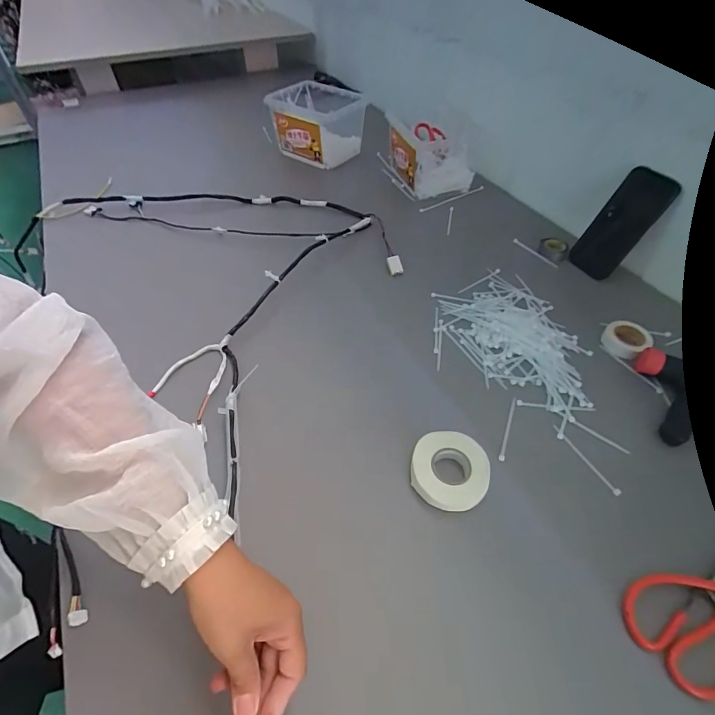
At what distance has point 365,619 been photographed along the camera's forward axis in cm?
50.0

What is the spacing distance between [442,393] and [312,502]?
222 millimetres

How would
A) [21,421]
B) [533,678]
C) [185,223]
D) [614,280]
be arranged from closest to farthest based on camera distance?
[21,421], [533,678], [614,280], [185,223]

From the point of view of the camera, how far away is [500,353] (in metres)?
0.559

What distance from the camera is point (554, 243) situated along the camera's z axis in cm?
69.1

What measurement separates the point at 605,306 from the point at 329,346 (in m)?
0.434

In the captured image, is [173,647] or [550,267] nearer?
[173,647]

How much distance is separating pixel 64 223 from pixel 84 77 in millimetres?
584

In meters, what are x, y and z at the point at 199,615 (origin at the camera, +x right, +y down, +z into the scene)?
(-0.106, 0.173, 0.267)

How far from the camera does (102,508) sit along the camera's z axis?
0.267m

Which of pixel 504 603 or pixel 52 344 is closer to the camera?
pixel 52 344

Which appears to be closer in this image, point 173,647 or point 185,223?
point 173,647

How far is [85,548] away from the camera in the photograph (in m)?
0.378

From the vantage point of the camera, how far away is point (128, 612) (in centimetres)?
36.8

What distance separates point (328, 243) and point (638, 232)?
0.488 m

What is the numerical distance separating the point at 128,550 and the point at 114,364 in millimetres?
139

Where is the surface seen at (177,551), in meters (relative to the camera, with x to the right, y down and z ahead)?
(-0.123, 0.132, 0.270)

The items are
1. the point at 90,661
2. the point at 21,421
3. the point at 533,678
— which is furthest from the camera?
the point at 533,678

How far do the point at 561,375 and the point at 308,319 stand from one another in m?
0.368

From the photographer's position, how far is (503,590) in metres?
0.482

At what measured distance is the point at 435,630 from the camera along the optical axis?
0.495 metres

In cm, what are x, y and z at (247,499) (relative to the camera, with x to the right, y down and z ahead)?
(-13.9, 17.9, 50.1)

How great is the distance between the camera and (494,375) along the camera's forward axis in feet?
1.767
